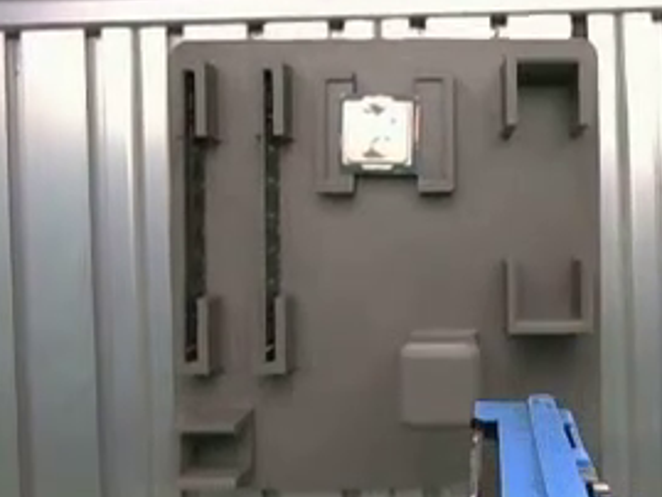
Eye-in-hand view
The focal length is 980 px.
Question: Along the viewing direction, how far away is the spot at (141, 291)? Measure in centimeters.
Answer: 50.1

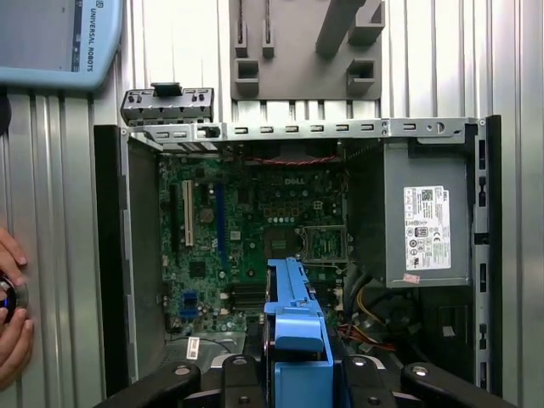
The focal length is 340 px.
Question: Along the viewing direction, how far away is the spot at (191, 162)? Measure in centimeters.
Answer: 44.7

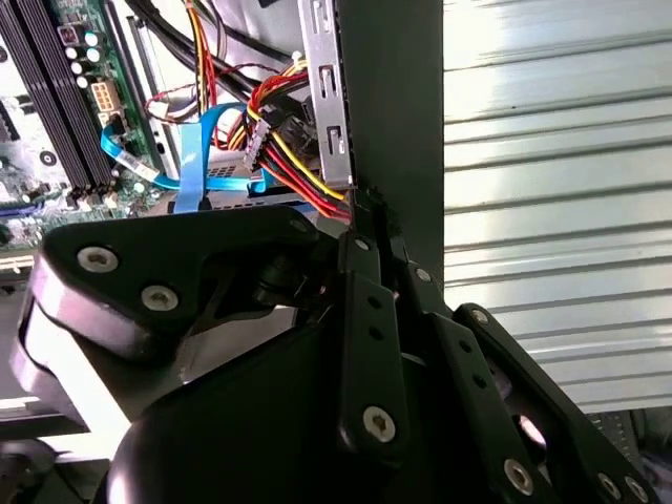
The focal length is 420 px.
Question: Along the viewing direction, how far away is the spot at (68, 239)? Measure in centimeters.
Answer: 7.3

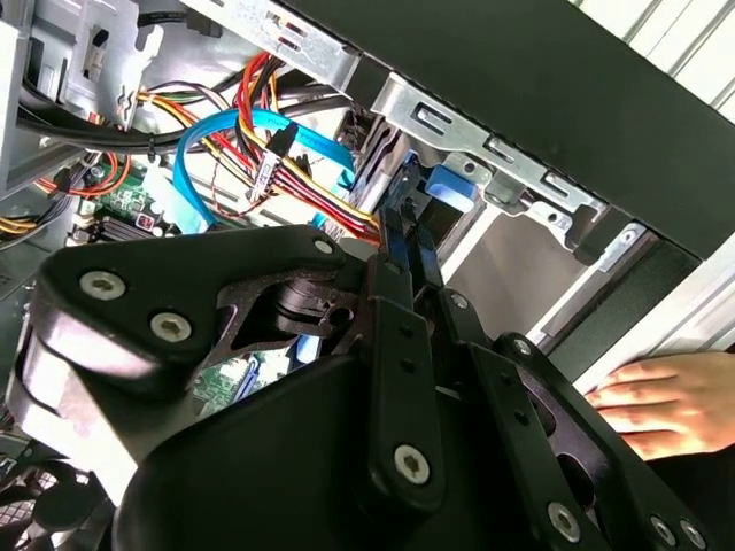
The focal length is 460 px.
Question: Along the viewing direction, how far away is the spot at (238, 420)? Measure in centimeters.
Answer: 6.8

